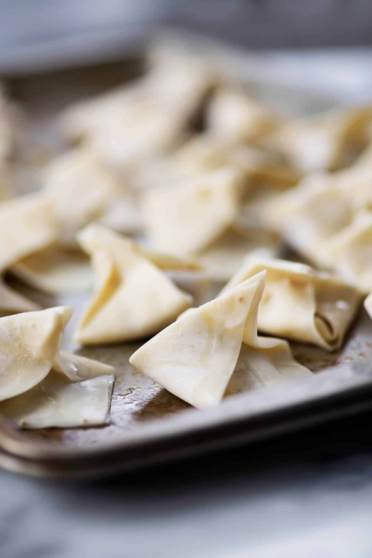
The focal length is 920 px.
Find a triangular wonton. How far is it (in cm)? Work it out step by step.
Position in the image: (125, 292)
Edge pixels: (95, 225), (144, 336)
Apparent span = sqrt((144 - 95)^2 + (336 - 225)^2) = 121 px
Real span ≈ 5.2 cm
Distance from the camera = focal length * real span / apparent span = 920 * 5.2 / 121 = 39.5 cm
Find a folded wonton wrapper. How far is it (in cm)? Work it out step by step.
Position in the image: (216, 349)
Edge pixels: (139, 369), (286, 342)
Apparent span = sqrt((286 - 139)^2 + (369 - 342)^2) = 149 px
Real span ≈ 5.6 cm
Distance from the camera = focal length * real span / apparent span = 920 * 5.6 / 149 = 34.6 cm
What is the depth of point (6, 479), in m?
0.330
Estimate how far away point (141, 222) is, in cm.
51.1
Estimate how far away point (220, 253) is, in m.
0.465
